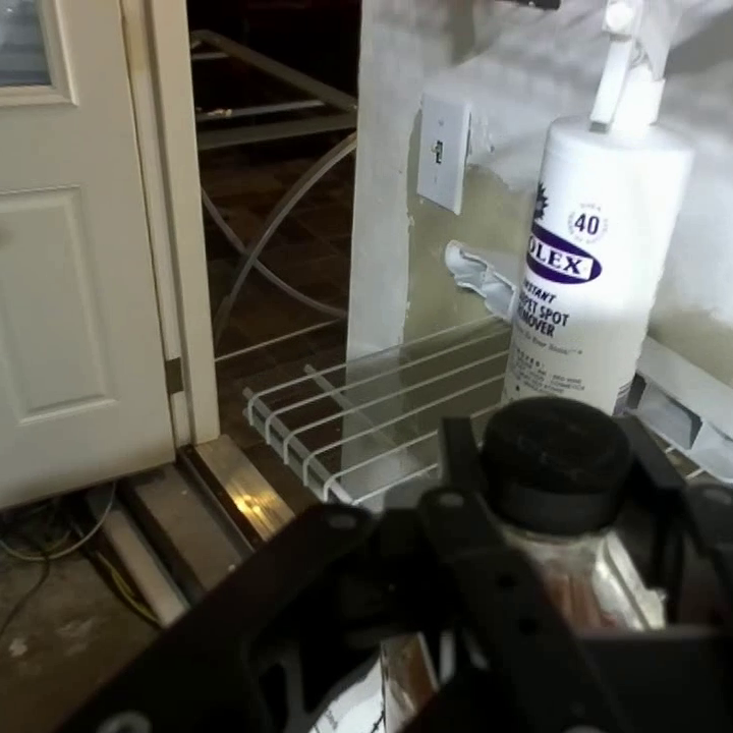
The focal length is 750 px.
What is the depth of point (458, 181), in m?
0.750
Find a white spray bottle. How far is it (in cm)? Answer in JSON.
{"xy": [615, 166], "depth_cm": 37.4}
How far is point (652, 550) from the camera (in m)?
0.139
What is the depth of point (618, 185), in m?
0.377
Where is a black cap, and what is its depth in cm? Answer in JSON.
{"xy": [556, 449], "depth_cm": 14.9}
